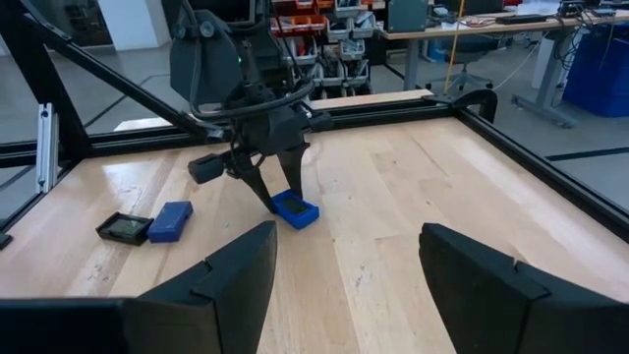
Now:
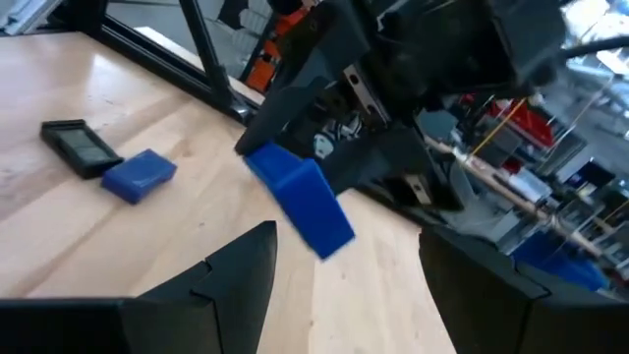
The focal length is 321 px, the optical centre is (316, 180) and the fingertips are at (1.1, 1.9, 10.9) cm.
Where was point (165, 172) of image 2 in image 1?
[183, 210]
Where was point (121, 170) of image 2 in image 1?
[155, 226]
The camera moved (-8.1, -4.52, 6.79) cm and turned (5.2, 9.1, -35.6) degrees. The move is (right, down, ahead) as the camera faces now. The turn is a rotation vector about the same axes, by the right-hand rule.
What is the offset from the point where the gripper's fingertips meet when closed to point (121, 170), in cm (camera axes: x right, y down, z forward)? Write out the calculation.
In image 1: (155, 226)
Lens distortion: small
With the camera's turn undone = (155, 226) rotated by (-5.2, -9.1, 35.6) degrees = (82, 130)
Disparity in y = 130 - 170 = -40 px
Pixels from centre = 130 - 180 = -50 px
Depth = (focal length × move down - pixels from centre × move ahead) / disparity = (321 × (-4.52) - (-50) × 6.79) / (-40) = (-1450.92 - (-339.5)) / (-40) = -1111.42 / (-40) = 27.8 cm
Right of the camera = (x - centre x) × depth / focal length = (121 - 316) × 27.8 / 321 = -16.9 cm
Down from the camera = (y - centre y) × depth / focal length = (170 - 180) × 27.8 / 321 = -0.9 cm
Offset = (right, down, depth) - fingertips = (-16.9, -0.9, 27.8) - (1.1, 1.9, 10.9) = (-18.0, -2.8, 16.9) cm
Between the fingers? no
